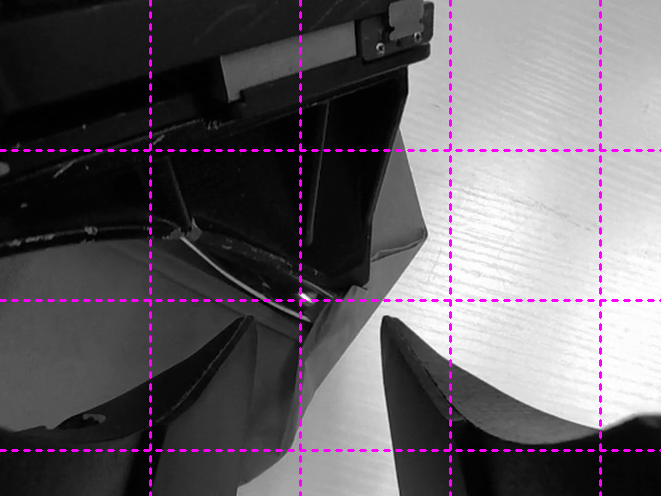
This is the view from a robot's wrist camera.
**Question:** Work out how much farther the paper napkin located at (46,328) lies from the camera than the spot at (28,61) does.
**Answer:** 12.9 cm

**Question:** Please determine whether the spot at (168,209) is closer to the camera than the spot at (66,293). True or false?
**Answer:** true

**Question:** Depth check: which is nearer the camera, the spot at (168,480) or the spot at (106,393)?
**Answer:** the spot at (168,480)

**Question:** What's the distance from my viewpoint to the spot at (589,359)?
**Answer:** 22.5 cm

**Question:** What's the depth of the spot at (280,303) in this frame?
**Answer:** 20.0 cm

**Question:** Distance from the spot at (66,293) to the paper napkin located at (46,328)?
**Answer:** 1.6 cm

